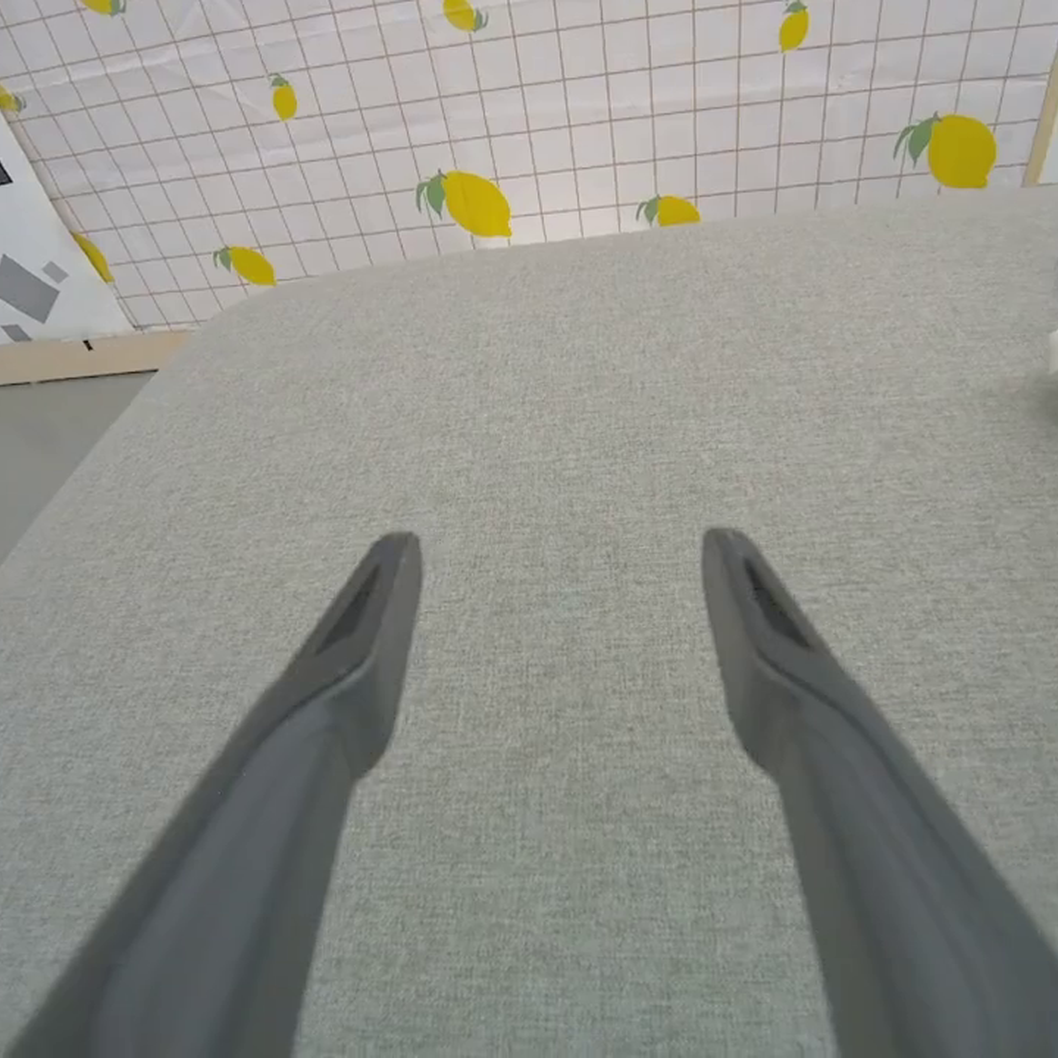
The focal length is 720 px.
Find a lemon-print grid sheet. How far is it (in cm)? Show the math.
Location: (276, 141)
Edge pixels: (34, 163), (1024, 163)
Apparent size = 1024 - 34 = 990 px
Real size: about 124.0 cm
Distance = focal length * real size / apparent size = 720 * 124.0 / 990 = 90.2 cm
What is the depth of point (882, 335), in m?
0.299
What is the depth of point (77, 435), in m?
1.046
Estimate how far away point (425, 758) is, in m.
0.204
